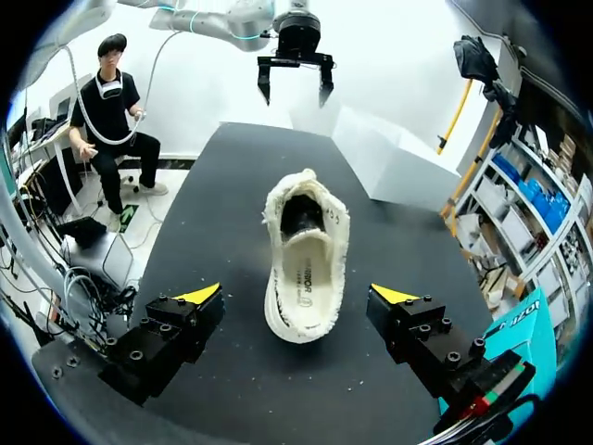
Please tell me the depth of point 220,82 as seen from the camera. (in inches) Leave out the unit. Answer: 43.8
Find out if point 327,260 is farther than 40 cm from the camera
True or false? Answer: False.
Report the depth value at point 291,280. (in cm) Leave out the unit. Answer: 21.0
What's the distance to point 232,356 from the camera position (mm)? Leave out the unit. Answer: 158
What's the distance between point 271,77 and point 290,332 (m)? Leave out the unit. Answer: 1.527
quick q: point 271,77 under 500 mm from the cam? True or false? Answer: False.
